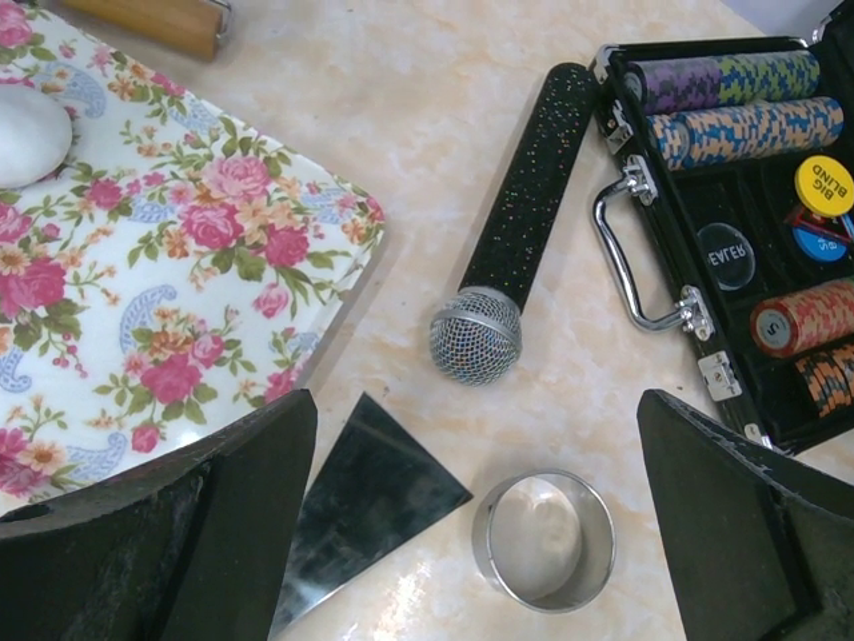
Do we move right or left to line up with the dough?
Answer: left
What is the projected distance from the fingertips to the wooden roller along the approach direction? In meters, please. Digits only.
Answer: 0.264
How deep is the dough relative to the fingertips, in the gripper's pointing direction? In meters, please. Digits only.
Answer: 0.172
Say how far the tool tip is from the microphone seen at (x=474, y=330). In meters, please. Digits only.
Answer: 0.151
